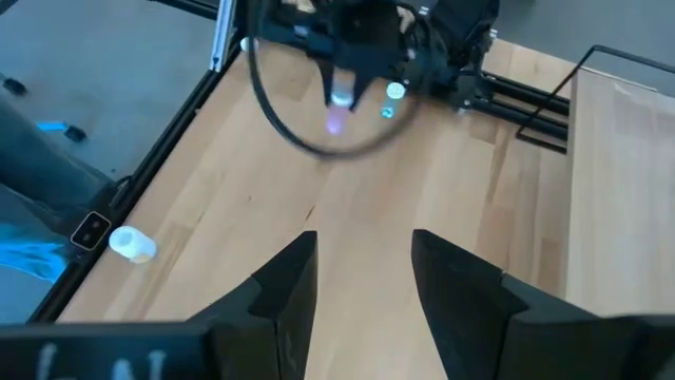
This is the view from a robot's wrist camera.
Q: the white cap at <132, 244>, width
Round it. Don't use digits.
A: Three centimetres.
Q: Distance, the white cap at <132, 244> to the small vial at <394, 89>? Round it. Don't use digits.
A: Forty-two centimetres.
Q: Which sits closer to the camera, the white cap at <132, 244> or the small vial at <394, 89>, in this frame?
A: The white cap.
